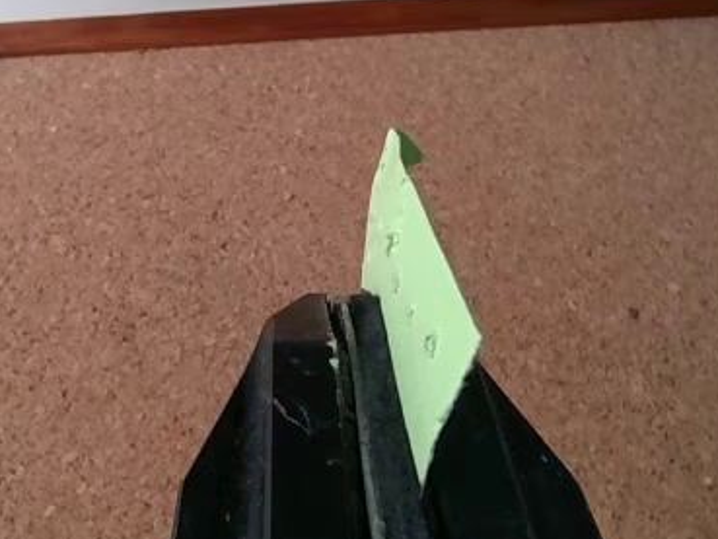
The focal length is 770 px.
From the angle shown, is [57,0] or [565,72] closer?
[565,72]

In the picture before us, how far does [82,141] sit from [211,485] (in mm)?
203

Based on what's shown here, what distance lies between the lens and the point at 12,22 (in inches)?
10.82

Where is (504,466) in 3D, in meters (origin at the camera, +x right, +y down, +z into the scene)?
(0.012, 0.016, 0.066)

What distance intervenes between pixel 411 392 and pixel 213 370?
12.8 cm

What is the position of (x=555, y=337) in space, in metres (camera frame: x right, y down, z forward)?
(0.047, 0.017, 0.193)

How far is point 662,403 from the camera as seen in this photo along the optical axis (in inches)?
7.19

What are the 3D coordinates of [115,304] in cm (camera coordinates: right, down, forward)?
(-6.6, 1.0, 20.3)

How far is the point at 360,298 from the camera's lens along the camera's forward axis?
0.087 metres

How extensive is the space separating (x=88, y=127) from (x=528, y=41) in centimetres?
14.8

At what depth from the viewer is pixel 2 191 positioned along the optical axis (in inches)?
9.07

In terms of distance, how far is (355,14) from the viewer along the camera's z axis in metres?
0.261

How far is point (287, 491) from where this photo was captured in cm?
6.0

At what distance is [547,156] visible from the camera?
0.228 metres

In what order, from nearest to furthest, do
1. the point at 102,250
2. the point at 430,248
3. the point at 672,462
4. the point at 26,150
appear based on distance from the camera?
the point at 430,248 < the point at 672,462 < the point at 102,250 < the point at 26,150

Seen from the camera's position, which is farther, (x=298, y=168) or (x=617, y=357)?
(x=298, y=168)

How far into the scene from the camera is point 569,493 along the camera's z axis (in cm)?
6.5

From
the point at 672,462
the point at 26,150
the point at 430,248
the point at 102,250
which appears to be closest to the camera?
the point at 430,248

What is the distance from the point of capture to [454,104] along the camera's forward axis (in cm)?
24.2

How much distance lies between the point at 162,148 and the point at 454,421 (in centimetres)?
19.1

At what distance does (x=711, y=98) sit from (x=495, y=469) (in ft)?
0.685

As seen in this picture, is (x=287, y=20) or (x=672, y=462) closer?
(x=672, y=462)
